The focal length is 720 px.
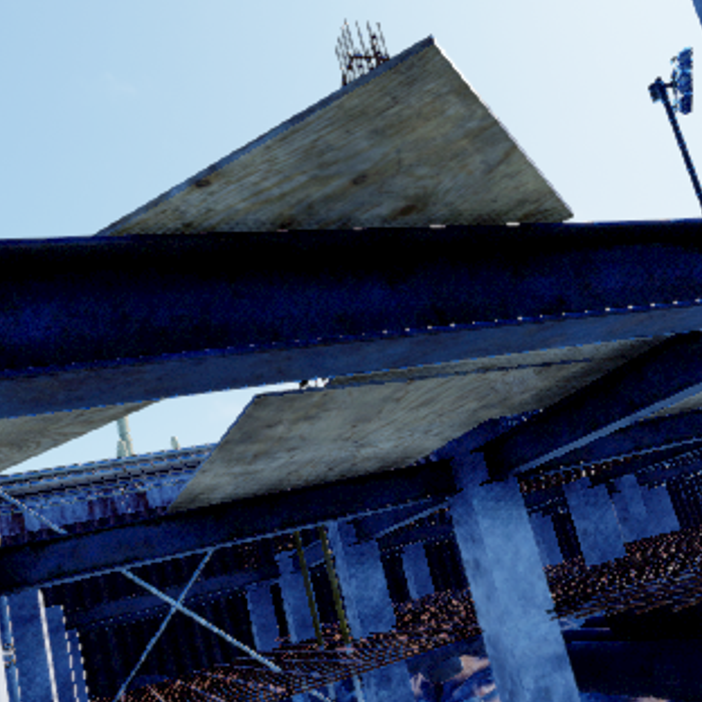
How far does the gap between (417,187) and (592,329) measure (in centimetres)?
96

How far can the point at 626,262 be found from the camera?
2.86 metres

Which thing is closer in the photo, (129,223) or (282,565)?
(129,223)

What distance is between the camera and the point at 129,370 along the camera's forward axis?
2032mm

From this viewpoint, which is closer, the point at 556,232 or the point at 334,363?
the point at 334,363

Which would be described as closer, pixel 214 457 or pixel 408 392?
pixel 408 392

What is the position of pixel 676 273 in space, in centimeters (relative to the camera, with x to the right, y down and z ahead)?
(138, -33, 292)

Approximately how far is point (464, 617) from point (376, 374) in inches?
266

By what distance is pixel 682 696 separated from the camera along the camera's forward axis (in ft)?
24.5

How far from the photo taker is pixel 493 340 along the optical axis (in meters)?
2.53

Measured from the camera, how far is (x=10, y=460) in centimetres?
397

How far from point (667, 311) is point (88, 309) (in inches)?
79.3

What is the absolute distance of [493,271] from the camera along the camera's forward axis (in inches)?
104

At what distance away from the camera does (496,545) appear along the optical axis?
7.30 m

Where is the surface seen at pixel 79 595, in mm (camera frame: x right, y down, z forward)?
(-8526, 7932, 24020)

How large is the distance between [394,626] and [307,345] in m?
10.3

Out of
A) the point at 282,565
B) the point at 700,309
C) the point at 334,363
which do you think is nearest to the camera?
the point at 334,363

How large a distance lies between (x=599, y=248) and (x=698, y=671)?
6.43 metres

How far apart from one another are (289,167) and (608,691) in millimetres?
9149

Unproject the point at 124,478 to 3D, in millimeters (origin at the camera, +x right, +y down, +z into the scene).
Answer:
(-3194, 1888, 10909)

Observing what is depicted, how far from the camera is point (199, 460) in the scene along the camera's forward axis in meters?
10.9

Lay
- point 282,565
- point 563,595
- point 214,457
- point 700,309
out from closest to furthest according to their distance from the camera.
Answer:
1. point 700,309
2. point 214,457
3. point 563,595
4. point 282,565

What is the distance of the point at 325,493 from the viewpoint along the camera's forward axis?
288 inches
